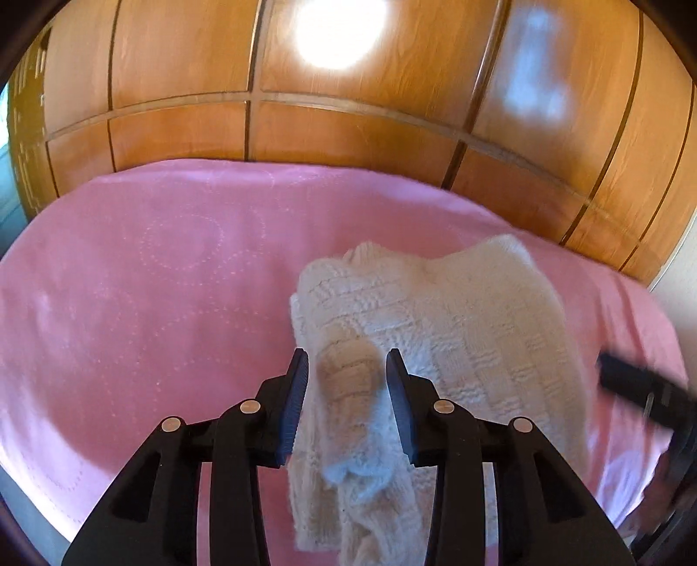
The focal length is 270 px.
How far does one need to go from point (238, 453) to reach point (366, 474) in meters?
0.071

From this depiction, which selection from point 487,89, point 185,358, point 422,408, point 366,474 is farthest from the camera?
point 487,89

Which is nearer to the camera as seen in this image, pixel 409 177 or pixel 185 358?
pixel 185 358

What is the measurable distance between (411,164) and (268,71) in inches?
12.55

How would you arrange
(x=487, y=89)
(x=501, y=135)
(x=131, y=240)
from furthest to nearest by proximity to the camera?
(x=501, y=135) → (x=487, y=89) → (x=131, y=240)

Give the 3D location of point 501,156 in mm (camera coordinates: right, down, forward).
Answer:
(302, -266, 419)

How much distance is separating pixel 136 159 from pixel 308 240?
1.707 ft

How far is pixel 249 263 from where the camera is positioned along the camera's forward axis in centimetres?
25.9

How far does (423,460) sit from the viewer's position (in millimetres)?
64

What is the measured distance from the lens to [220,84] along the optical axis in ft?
1.114

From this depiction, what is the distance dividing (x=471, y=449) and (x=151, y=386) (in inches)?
8.25

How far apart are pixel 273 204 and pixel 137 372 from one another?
0.264 meters

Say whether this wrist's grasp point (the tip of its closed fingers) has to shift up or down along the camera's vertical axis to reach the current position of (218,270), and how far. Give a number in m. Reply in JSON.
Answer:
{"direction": "up", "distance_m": 0.056}

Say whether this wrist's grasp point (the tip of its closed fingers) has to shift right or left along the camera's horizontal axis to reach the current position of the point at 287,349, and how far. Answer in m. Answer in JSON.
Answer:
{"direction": "left", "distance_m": 0.048}

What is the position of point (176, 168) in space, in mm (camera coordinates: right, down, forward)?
(-315, -225, 379)

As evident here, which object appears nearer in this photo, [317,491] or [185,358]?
[317,491]

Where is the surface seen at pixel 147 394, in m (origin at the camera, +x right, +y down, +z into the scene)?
(-0.151, 0.078, 0.149)

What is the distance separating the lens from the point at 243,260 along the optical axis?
0.854ft

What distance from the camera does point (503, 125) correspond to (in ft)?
1.227

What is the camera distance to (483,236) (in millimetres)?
394

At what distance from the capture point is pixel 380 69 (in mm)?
333

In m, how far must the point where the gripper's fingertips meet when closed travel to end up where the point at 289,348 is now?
0.090

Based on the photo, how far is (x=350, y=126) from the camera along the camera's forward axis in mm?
411

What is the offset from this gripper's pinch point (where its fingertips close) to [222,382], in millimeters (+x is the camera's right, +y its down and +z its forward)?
(-93, 33, 44)

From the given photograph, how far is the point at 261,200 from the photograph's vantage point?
0.337 metres

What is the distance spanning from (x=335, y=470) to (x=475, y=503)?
7.8 cm

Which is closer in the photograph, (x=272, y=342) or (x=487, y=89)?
(x=272, y=342)
